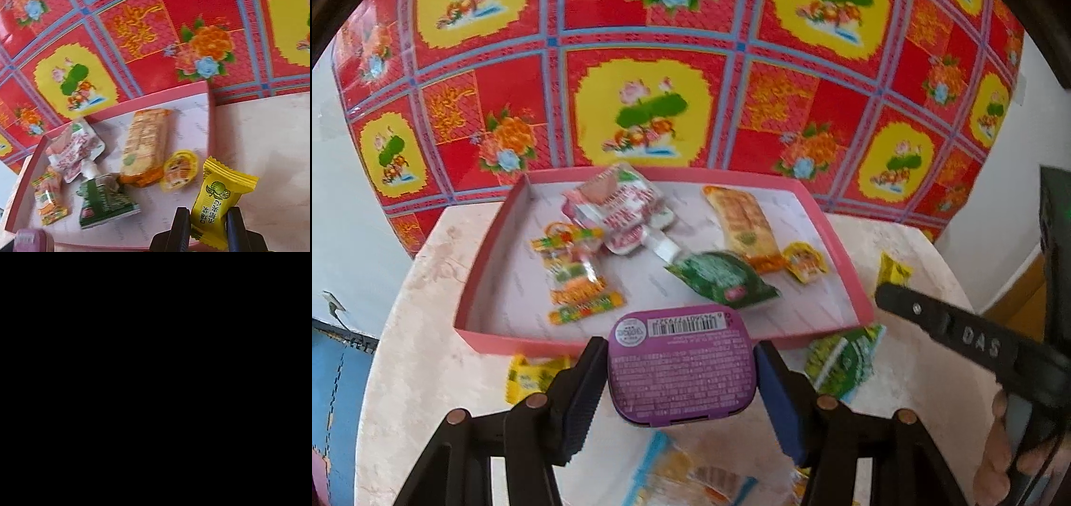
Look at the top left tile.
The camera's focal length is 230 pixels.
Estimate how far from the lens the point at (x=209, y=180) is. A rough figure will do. Around 11 cm.
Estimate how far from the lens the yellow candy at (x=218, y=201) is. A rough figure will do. Around 11 cm.
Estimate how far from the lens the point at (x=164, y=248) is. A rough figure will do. Around 8 cm.
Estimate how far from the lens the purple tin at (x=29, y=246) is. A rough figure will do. Around 14 cm.
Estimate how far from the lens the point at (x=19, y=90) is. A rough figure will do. Around 29 cm.
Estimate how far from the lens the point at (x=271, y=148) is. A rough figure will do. Around 18 cm.
